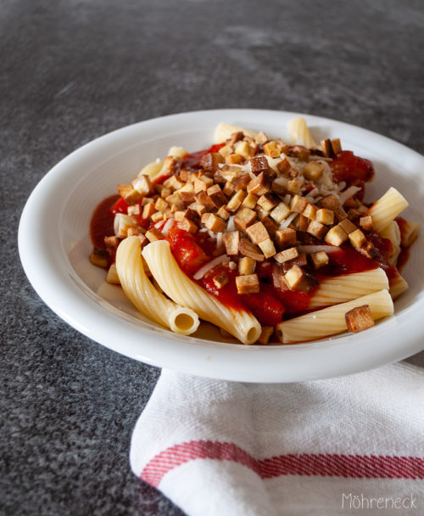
[INFO] the rigatoni pasta tube near 198,294 size along longest axis: 68 millimetres
[INFO] the pasta near 256,239 major axis length: 153 millimetres
[INFO] true distance the rigatoni pasta tube near 198,294 to the pasta near 256,239: 38 millimetres
